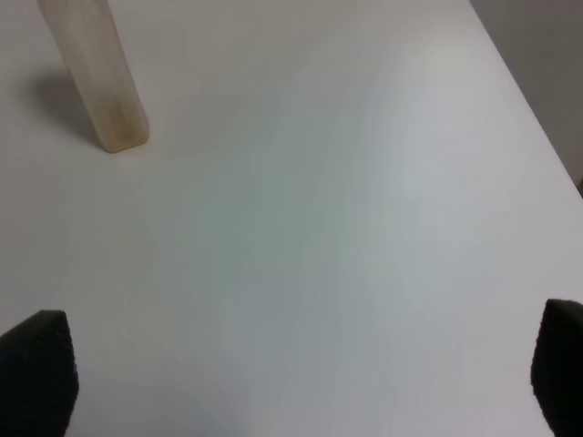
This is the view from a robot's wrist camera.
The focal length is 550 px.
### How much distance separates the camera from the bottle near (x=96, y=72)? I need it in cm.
39.4cm

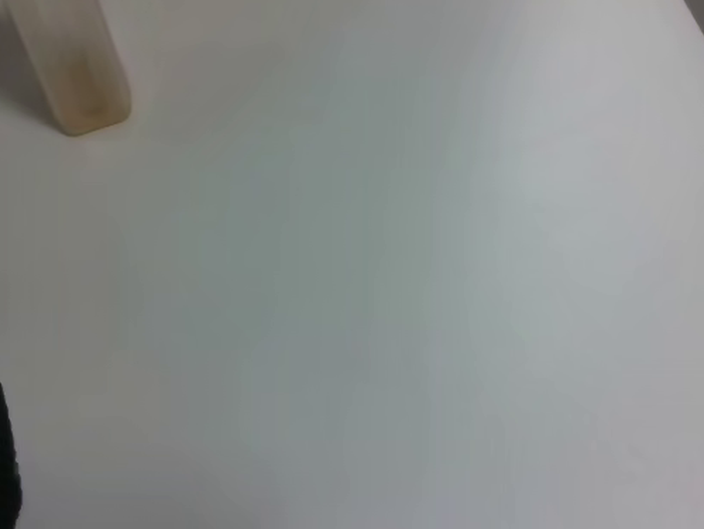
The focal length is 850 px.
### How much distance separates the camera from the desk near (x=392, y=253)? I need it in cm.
41.1cm

